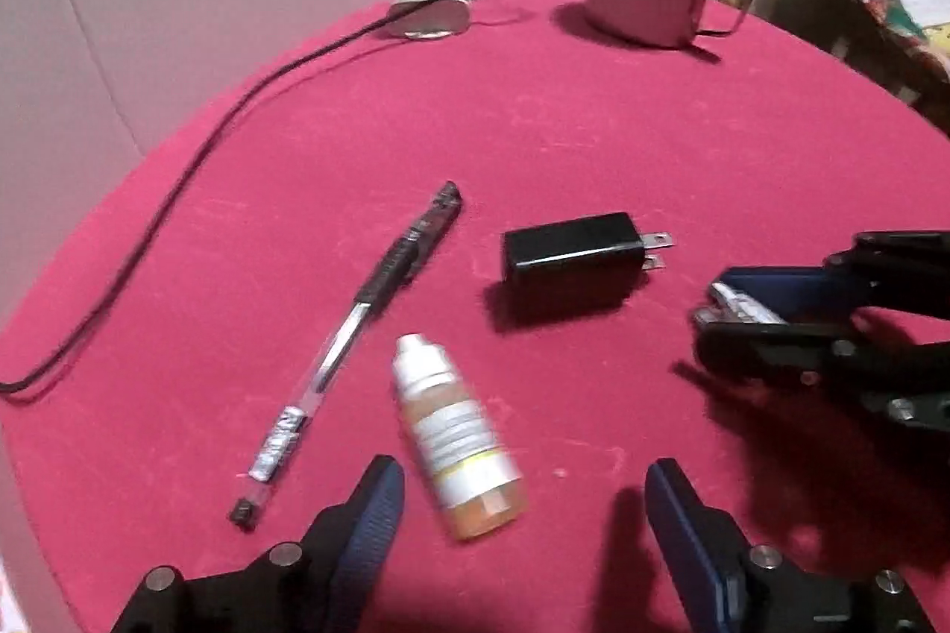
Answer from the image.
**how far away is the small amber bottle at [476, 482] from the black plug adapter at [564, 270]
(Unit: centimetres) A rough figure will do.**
7

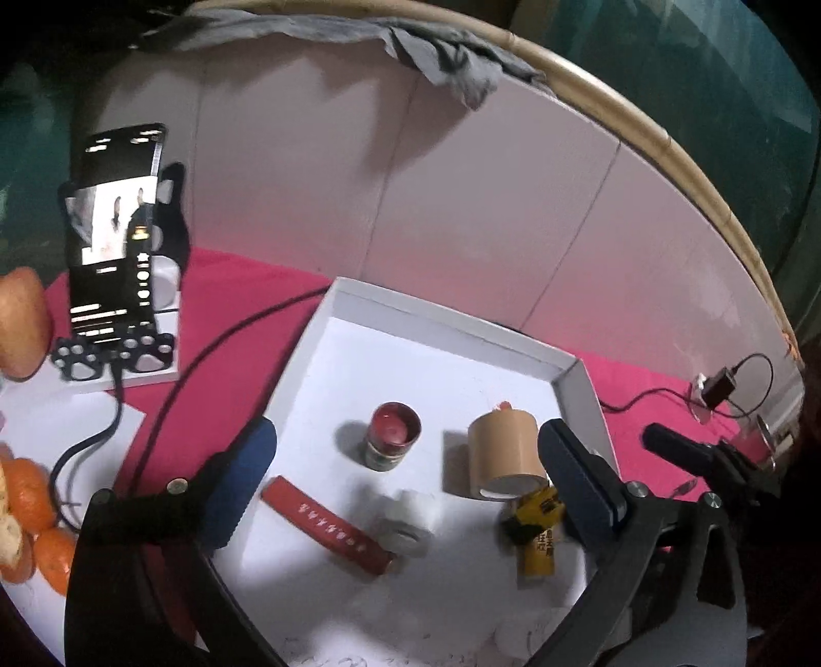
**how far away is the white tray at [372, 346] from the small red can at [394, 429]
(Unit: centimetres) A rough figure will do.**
11

